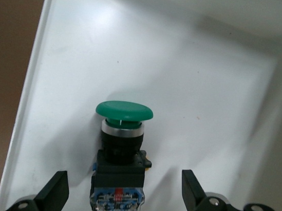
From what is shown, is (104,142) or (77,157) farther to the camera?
(77,157)

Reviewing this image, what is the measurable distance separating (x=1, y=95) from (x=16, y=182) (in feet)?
0.35

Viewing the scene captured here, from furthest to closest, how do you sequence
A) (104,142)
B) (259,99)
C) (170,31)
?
1. (259,99)
2. (170,31)
3. (104,142)

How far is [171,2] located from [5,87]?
0.19 metres

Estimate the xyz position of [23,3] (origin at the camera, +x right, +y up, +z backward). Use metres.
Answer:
(-0.121, 0.106, -0.200)

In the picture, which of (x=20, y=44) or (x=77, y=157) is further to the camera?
(x=20, y=44)

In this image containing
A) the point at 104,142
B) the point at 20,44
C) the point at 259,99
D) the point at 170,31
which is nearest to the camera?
the point at 104,142

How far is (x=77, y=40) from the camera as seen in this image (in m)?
0.14

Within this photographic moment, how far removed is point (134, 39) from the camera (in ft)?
0.49

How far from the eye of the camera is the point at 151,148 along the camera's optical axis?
0.17m

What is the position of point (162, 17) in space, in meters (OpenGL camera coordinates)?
(0.017, 0.069, -0.154)

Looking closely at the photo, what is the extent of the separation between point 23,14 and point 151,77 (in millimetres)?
156

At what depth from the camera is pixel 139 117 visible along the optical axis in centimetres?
13.1

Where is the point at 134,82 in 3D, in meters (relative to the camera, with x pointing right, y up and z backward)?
(-0.005, 0.018, -0.156)

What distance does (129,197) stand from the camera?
0.14 metres

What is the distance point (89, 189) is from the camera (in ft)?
0.54

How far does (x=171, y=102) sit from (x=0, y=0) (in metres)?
0.20

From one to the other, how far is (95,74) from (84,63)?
12 millimetres

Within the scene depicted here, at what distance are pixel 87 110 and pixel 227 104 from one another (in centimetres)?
11.8

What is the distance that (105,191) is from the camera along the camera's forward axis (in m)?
0.13

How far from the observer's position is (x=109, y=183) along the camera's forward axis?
0.13 meters

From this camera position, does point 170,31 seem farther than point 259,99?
No

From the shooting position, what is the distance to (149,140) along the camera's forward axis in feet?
0.55
